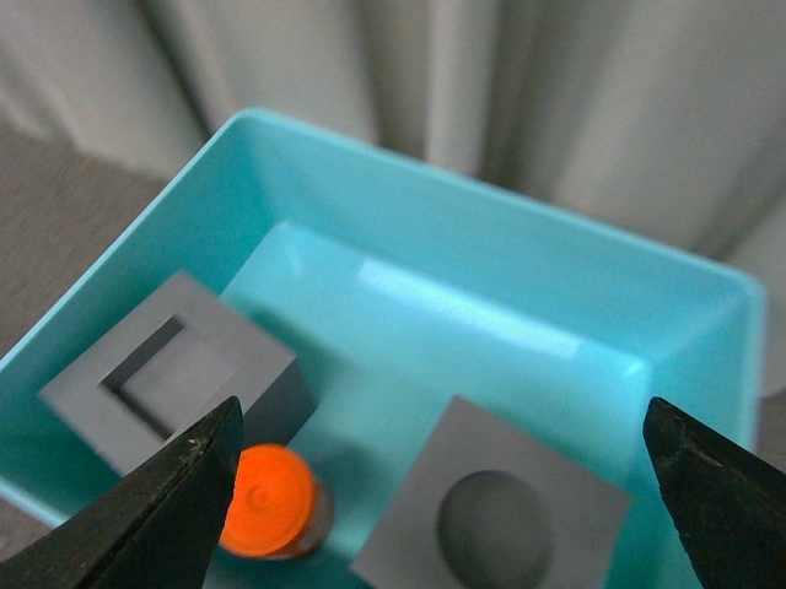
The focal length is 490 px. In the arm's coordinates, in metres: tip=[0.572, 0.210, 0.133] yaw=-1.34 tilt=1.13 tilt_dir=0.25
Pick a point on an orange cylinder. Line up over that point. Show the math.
Orange cylinder: at (279, 515)
Spot straight below the gripper: (420, 525)
Gap right in the image ≈ -0.060 m
Gap up in the image ≈ 0.004 m
Image right, in the arm's axes = (cos(yaw), sin(yaw)) = (cos(-1.34), sin(-1.34)) = (0.229, -0.973)
Image up, in the arm's axes = (-sin(yaw), cos(yaw)) = (0.973, 0.229)
Move = gap right × image right + gap up × image up = -0.060 × (0.229, -0.973) + 0.004 × (0.973, 0.229) = (-0.010, 0.059) m
Target = tip + move = (0.572, 0.210) + (-0.010, 0.059) = (0.562, 0.269) m
Distance to move = √((-0.010)² + 0.059²) = 0.060 m
Lined up already (within 0.02 m)? 0.060 ≥ 0.02, so no
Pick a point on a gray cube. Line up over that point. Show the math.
Gray cube: at (181, 352)
Spot straight below the gripper: (420, 525)
Gap right in the image ≈ -0.127 m
Gap up in the image ≈ 0.086 m
Image right, in the arm's axes = (cos(yaw), sin(yaw)) = (cos(-1.34), sin(-1.34)) = (0.229, -0.973)
Image up, in the arm's axes = (-sin(yaw), cos(yaw)) = (0.973, 0.229)
Move = gap right × image right + gap up × image up = -0.127 × (0.229, -0.973) + 0.086 × (0.973, 0.229) = (0.055, 0.143) m
Target = tip + move = (0.572, 0.210) + (0.055, 0.143) = (0.627, 0.353) m
Distance to move = √(0.055² + 0.143²) = 0.153 m
Lined up already (within 0.02 m)? 0.153 ≥ 0.02, so no
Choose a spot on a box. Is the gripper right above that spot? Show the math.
Box: at (419, 285)
Spot straight below the gripper: (420, 525)
Gap right in the image ≈ 0.005 m
Gap up in the image ≈ 0.175 m
Image right, in the arm's axes = (cos(yaw), sin(yaw)) = (cos(-1.34), sin(-1.34)) = (0.229, -0.973)
Image up, in the arm's axes = (-sin(yaw), cos(yaw)) = (0.973, 0.229)
Move = gap right × image right + gap up × image up = 0.005 × (0.229, -0.973) + 0.175 × (0.973, 0.229) = (0.171, 0.035) m
Target = tip + move = (0.572, 0.210) + (0.171, 0.035) = (0.743, 0.245) m
Distance to move = √(0.171² + 0.035²) = 0.175 m
Lined up (within 0.02 m)? 0.175 ≥ 0.02, so no
